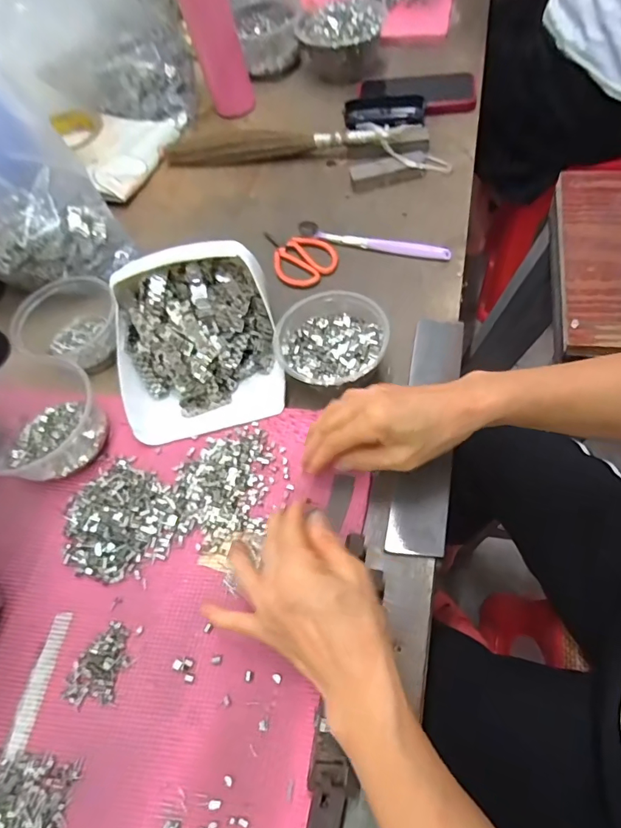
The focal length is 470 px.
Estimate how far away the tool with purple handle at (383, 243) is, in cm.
53.9
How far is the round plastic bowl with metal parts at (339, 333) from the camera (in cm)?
44.5
